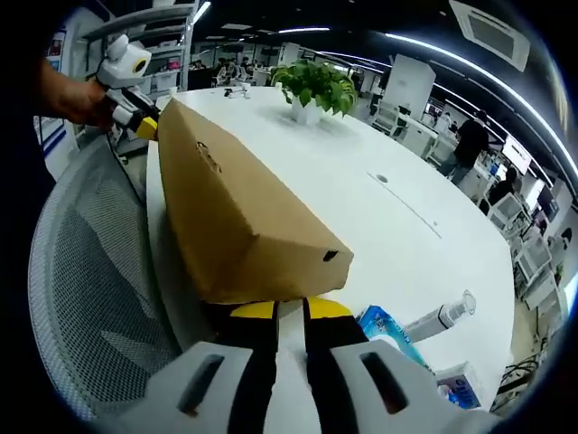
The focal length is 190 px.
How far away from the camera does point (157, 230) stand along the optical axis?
0.881 ft

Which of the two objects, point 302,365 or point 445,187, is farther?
point 445,187

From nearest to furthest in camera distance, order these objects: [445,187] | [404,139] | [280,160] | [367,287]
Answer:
[367,287] < [280,160] < [445,187] < [404,139]

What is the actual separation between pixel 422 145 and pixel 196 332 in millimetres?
3321

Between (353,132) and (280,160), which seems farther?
(353,132)

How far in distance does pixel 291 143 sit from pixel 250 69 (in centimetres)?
614.4

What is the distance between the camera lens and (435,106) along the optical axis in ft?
11.545

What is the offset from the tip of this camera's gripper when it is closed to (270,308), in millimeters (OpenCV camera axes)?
(-21, -7, -40)

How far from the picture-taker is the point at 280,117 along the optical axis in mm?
800

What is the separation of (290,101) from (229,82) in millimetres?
5586

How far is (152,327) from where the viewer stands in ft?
0.528

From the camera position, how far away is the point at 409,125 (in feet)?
7.885

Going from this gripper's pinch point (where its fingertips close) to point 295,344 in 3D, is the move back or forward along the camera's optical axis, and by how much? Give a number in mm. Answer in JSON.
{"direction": "forward", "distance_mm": 61}

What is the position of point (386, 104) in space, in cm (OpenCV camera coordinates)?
(174.0, -196.3, 267.1)

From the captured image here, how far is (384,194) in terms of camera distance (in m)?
0.466

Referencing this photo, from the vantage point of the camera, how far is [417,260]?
0.314 metres

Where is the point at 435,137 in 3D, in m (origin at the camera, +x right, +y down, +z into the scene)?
(2.265, -1.183, 2.132)

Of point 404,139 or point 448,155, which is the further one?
point 404,139

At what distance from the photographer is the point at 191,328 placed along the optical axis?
0.177 metres

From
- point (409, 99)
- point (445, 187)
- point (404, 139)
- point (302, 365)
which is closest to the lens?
point (302, 365)

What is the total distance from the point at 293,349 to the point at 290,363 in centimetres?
1.8

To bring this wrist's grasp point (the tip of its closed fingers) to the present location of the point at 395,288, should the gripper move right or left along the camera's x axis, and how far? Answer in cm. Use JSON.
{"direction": "right", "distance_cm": 16.3}

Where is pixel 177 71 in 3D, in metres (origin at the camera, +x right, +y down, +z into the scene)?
(-1.321, -1.675, 1.472)

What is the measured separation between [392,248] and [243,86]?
4.616 feet

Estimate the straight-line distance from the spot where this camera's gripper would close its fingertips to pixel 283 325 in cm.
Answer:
11.4

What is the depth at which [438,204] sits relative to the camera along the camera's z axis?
19.87 inches

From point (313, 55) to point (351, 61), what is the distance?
4.469ft
